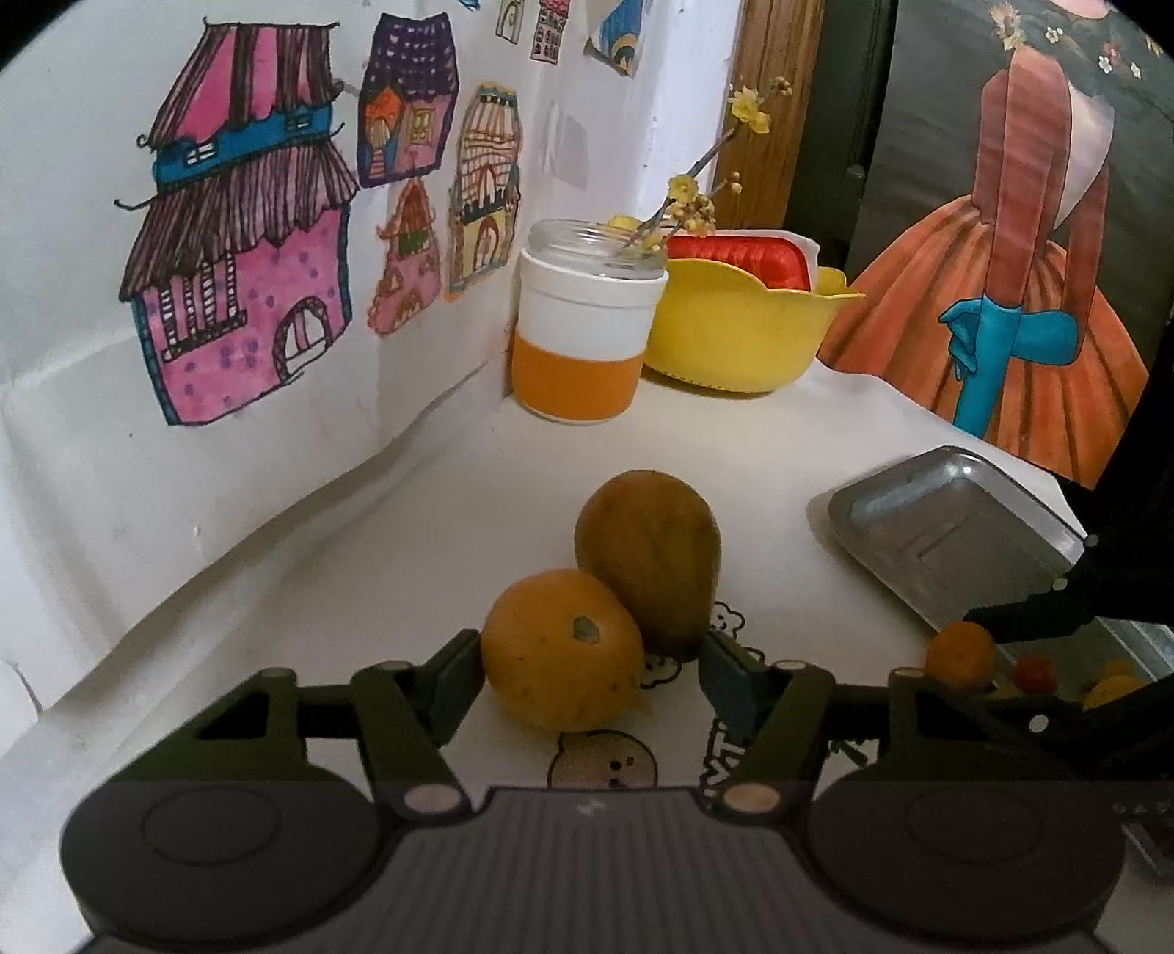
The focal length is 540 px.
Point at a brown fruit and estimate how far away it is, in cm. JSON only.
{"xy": [646, 531], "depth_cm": 17.0}
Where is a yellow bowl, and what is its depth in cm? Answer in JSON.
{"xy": [727, 332], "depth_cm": 33.4}
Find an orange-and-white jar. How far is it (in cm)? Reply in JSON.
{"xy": [593, 289], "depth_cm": 26.4}
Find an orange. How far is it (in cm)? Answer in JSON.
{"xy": [960, 657], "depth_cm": 17.3}
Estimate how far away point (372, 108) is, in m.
0.124
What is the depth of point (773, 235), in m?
0.324
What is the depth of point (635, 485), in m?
0.183
